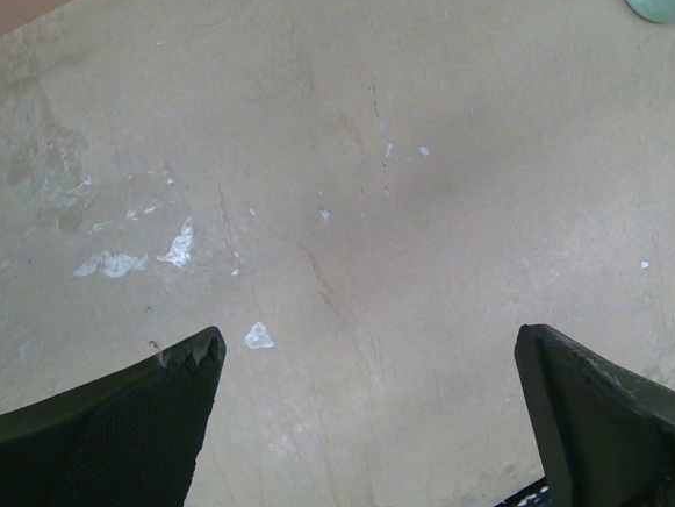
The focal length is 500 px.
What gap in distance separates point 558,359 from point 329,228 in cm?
19.7

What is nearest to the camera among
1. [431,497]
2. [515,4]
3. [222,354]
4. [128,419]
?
[128,419]

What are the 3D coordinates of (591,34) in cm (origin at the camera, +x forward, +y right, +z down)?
(29.0, 15.8, -13.6)

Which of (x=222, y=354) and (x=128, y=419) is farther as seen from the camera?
(x=222, y=354)

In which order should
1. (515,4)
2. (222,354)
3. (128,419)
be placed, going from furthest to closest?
(515,4) > (222,354) > (128,419)

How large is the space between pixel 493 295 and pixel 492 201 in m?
0.06

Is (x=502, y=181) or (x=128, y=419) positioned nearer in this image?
(x=128, y=419)

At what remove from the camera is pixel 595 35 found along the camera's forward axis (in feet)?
0.95

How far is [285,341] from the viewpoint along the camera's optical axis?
314 millimetres

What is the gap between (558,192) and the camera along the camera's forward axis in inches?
11.85

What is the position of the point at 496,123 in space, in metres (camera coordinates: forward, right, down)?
(0.297, 0.098, -0.080)

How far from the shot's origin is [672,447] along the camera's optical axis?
0.07 m

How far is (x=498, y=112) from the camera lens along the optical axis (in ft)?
0.97

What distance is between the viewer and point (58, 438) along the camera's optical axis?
0.08 m

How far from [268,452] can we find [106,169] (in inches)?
7.70

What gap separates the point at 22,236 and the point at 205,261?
10.1cm

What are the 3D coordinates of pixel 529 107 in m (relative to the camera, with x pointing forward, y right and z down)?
(0.296, 0.119, -0.090)

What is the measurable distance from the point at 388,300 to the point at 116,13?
0.23m

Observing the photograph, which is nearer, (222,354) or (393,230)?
(222,354)

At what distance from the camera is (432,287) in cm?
30.9

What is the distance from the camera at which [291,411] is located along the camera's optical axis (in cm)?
31.9

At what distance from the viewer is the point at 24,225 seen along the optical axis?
309mm

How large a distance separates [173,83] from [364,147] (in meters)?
0.11
